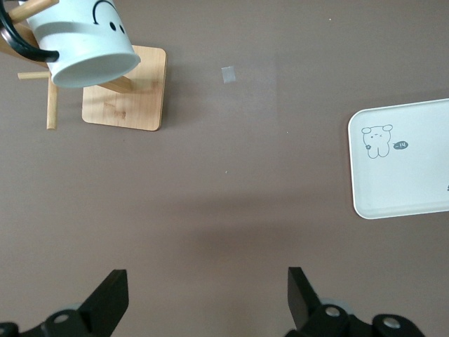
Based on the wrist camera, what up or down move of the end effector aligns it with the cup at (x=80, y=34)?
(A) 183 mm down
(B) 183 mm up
(B)
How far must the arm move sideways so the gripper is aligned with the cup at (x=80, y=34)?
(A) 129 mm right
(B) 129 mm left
(B)
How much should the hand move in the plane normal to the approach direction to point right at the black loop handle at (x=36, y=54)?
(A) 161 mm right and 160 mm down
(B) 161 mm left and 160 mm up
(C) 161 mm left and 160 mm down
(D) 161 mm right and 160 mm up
(B)
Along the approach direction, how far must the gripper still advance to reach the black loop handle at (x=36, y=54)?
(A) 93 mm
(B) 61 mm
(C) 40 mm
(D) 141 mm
(A)
